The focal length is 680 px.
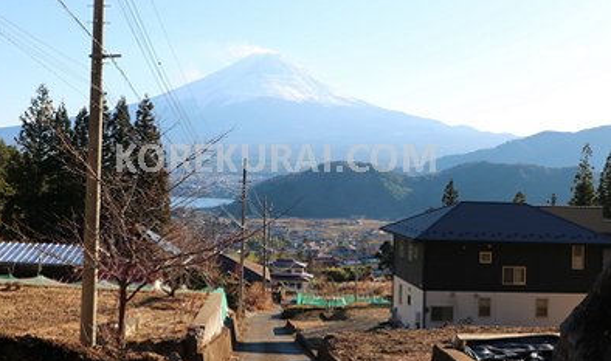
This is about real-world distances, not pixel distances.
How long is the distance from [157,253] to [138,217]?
0.99 m

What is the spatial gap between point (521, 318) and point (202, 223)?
1639 cm

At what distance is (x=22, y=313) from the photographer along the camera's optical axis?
15.1 meters

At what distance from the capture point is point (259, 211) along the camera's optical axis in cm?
3069

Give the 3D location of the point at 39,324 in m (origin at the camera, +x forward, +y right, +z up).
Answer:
(13.47, -5.29, -2.87)

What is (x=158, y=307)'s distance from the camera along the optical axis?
66.2 feet

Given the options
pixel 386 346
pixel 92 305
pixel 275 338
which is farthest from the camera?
pixel 275 338

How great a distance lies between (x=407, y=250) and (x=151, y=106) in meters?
25.1

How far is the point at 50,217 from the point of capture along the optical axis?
43942 mm

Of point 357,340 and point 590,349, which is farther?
point 357,340

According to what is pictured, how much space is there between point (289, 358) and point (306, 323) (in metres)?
18.5

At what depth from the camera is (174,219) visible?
59.6ft

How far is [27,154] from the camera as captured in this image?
1864 inches

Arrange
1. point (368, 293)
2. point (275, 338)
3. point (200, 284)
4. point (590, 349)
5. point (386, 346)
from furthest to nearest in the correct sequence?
point (368, 293) > point (200, 284) > point (275, 338) > point (386, 346) > point (590, 349)

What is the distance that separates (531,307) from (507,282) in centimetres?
147

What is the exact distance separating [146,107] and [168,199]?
33.6 metres

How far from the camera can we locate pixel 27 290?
2069 cm

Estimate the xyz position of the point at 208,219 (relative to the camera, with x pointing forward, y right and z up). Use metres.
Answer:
(23.43, -3.34, -1.33)

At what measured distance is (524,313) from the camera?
30.9m

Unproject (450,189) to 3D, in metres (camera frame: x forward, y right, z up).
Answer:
(61.65, 12.87, -0.81)

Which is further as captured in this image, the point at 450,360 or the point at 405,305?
the point at 405,305

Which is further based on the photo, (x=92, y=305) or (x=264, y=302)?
(x=264, y=302)

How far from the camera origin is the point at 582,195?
184 ft
